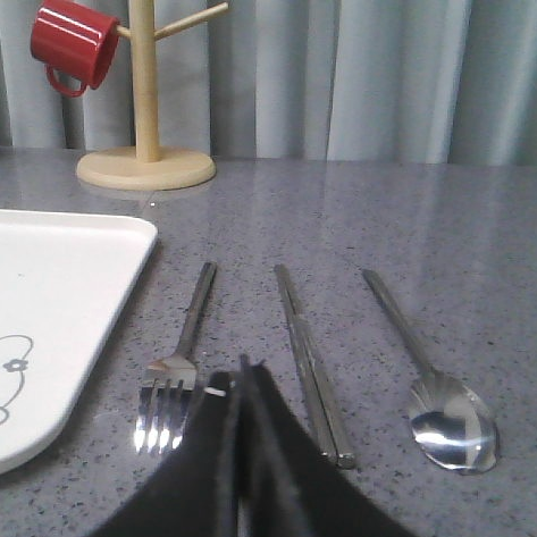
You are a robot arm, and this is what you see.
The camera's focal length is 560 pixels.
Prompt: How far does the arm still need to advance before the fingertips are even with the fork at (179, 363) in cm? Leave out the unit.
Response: 13.8

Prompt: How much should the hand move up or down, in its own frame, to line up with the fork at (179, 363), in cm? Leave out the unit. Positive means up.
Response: -7.2

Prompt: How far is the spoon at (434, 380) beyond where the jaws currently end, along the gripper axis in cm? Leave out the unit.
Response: 14.0

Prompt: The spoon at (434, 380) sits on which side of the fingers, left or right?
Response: right

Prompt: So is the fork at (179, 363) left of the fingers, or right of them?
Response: left

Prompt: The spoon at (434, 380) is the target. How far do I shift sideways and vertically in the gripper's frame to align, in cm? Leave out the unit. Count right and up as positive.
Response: 9.5, -8.1

